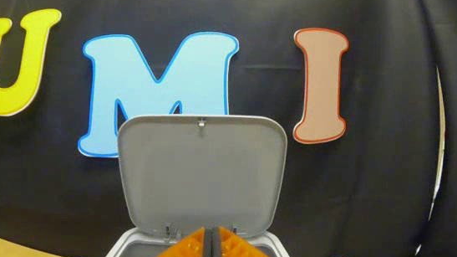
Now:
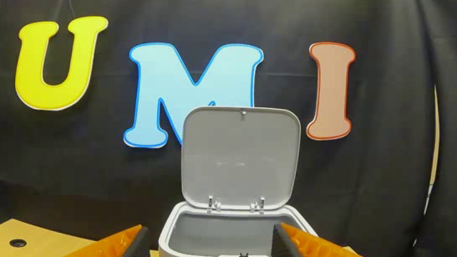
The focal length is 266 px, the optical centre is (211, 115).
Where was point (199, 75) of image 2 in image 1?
[162, 71]
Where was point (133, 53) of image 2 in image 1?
[87, 48]
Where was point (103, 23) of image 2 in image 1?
[55, 16]
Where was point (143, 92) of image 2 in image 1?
[98, 93]
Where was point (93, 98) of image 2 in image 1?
[46, 101]
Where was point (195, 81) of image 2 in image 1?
[157, 78]
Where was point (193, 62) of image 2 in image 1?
[155, 55]
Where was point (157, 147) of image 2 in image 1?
[116, 157]
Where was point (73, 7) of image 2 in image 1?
[29, 1]
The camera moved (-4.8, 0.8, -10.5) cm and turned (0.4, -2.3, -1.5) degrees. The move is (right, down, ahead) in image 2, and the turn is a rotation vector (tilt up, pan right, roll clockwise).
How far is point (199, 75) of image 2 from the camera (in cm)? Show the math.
In image 1: (162, 71)
Lens distortion: too large to triangulate
Depth by eye ≈ 64.8 cm
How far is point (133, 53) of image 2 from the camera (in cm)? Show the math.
In image 1: (87, 48)
Lens distortion: too large to triangulate
Depth by eye ≈ 64.6 cm
